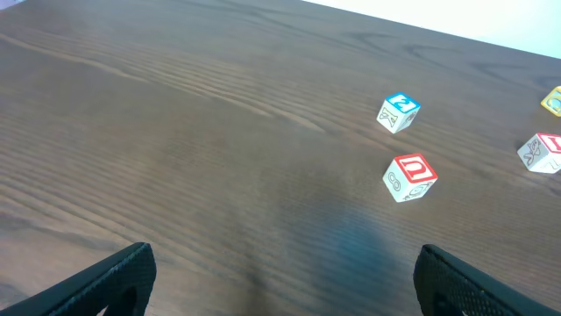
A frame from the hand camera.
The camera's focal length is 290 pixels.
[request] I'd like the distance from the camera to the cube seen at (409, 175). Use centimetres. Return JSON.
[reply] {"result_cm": 25}
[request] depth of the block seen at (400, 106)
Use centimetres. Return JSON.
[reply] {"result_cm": 31}
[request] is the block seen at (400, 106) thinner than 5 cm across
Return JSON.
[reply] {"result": true}
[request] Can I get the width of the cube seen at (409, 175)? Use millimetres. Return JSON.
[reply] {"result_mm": 41}
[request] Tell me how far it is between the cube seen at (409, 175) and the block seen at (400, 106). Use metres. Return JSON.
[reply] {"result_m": 0.10}
